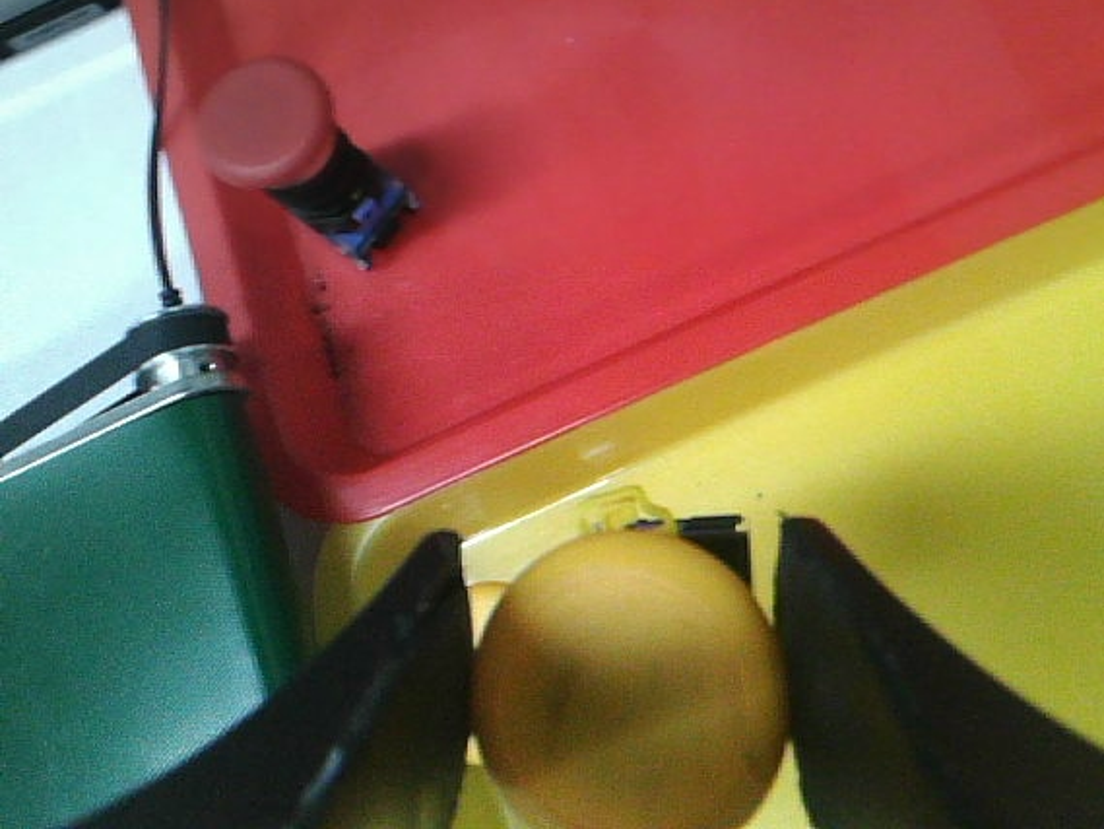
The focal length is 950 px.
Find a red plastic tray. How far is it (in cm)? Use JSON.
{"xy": [683, 125], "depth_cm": 32.3}
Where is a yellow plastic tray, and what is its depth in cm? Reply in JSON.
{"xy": [1011, 430], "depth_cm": 28.0}
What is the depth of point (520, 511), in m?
0.292
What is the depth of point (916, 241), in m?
0.271
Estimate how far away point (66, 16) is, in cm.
38.6
